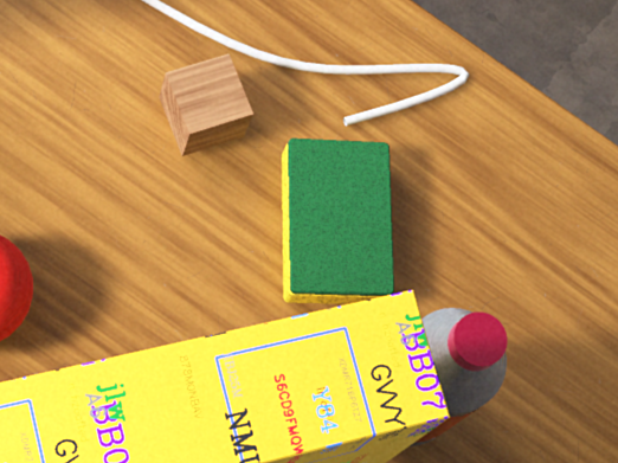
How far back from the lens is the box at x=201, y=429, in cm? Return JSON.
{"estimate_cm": 71.7}
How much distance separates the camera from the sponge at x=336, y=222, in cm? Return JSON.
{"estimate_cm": 104.8}
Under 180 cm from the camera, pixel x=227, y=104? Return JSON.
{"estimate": true}
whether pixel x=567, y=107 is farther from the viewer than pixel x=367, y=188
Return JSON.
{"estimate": true}
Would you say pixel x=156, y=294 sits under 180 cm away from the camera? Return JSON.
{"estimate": true}
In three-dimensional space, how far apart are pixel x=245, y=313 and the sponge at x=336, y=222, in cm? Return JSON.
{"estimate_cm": 8.1}
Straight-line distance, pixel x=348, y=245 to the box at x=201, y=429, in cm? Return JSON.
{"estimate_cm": 34.4}
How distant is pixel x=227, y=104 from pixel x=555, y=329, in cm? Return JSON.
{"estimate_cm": 25.9}
